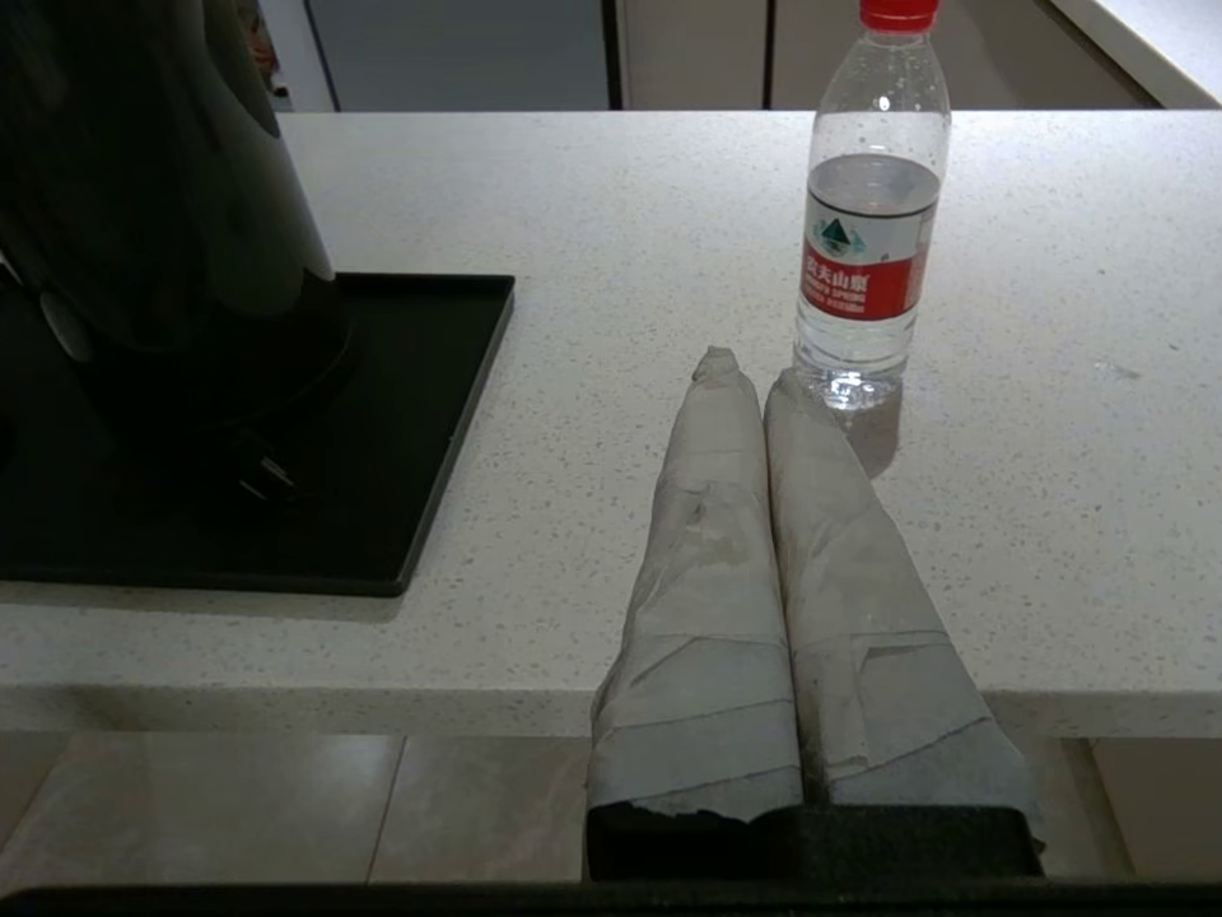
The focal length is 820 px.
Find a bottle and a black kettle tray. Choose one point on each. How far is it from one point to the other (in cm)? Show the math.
Bottle: pixel (881, 129), depth ≈ 35.2 cm
Black kettle tray: pixel (60, 511), depth ≈ 39.5 cm
Difference across the image ≈ 42.4 cm
Depth difference = 39.5 − 35.2 = 4.3 cm
Total distance = √(difference across the image² + depth difference²) = √(42.4² + 4.3²) = 42.6 cm
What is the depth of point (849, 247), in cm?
38.3
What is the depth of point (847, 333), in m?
0.416
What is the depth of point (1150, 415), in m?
0.446
